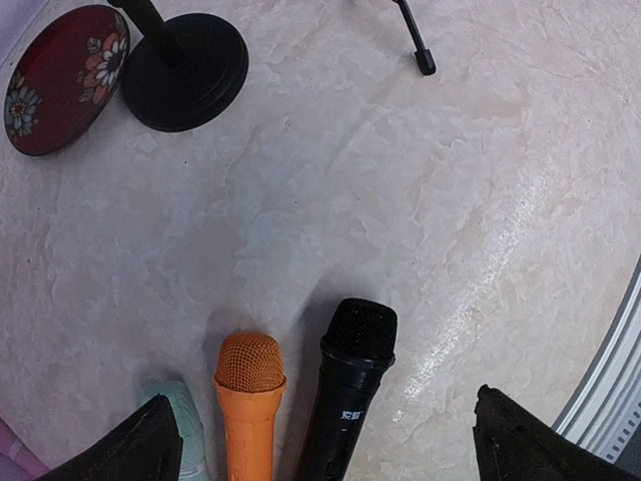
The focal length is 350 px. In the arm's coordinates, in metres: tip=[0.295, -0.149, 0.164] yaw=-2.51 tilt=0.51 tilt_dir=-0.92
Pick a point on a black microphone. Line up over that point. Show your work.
Black microphone: pixel (357, 345)
Spot straight below the gripper: (327, 333)
Offset right in the image ~ 0.017 m
Offset up in the image ~ -0.005 m
Image right, in the arm's axes = (cos(yaw), sin(yaw)) = (cos(-2.51), sin(-2.51)) = (-0.807, -0.590)
Image up, in the arm's axes = (-sin(yaw), cos(yaw)) = (0.590, -0.807)
Move = offset right * image right + offset up * image up = 0.017 * (-0.807, -0.590) + (-0.005) * (0.590, -0.807) = (-0.017, -0.006) m
Target = tip + move = (0.295, -0.149) + (-0.017, -0.006) = (0.278, -0.155) m
Distance to move = sqrt((-0.017)**2 + (-0.006)**2) = 0.018 m
Lined up already (within 0.02 m)? 0.018 < 0.02, so yes
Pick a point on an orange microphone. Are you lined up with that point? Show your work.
Orange microphone: pixel (250, 380)
Spot straight below the gripper: (327, 333)
Offset right in the image ~ -0.048 m
Offset up in the image ~ -0.027 m
Image right, in the arm's axes = (cos(yaw), sin(yaw)) = (cos(-2.51), sin(-2.51)) = (-0.807, -0.590)
Image up, in the arm's axes = (-sin(yaw), cos(yaw)) = (0.590, -0.807)
Move = offset right * image right + offset up * image up = -0.048 * (-0.807, -0.590) + (-0.027) * (0.590, -0.807) = (0.023, 0.050) m
Target = tip + move = (0.295, -0.149) + (0.023, 0.050) = (0.318, -0.099) m
Distance to move = sqrt(0.023**2 + 0.050**2) = 0.055 m
Lined up (within 0.02 m)? 0.055 >= 0.02, so no
